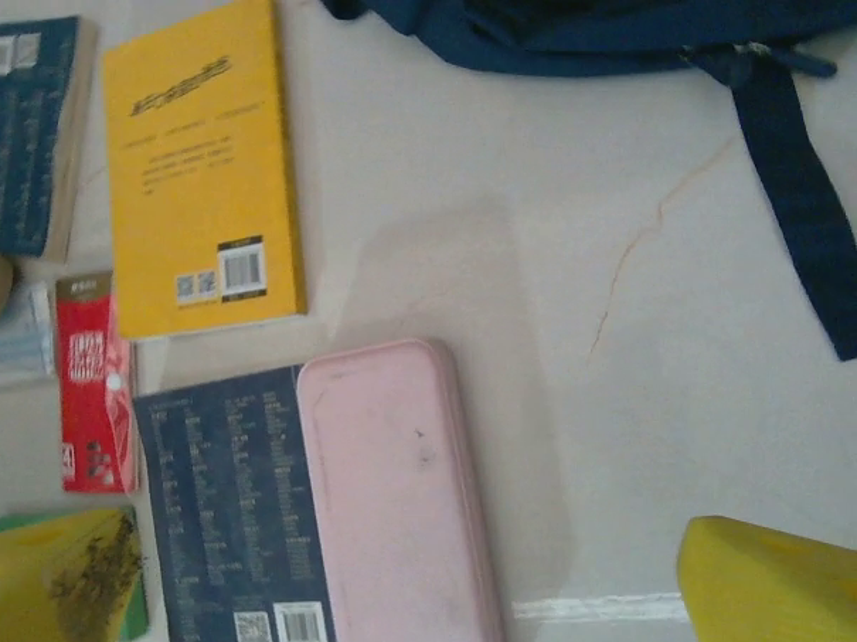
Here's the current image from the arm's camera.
If the picture loses rows of pixels from its top, does the dark navy book at 248,605 outlast the yellow book at 207,237? yes
Which way should I push the dark navy book at 248,605 to get it farther from the red packet at 97,357: left or right, from the camera's view? right
If the image were mirrored left-to-right, which side would the red packet at 97,357 be on relative to the dark navy book at 248,605, right or left? right
Of the two upright gridlines in a rule-of-thirds overlay, which one, left or right, is more distant from the yellow book at 207,237? right
